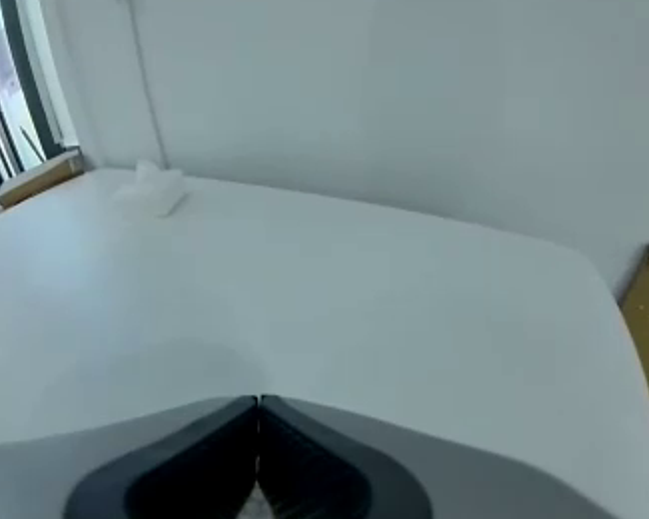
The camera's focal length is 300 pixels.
Depth to the container at (158, 192), please.
Answer:
Approximately 435mm.
Compute the depth of the spot at pixel (252, 26) in camera coordinates.
Answer:
Approximately 446mm.
How far does the camera sit from the spot at pixel (100, 328)?
Answer:
Approximately 242mm.
Which is nearer to us in this shot, the spot at pixel (338, 348) or the spot at pixel (76, 86)?
Answer:
The spot at pixel (338, 348).
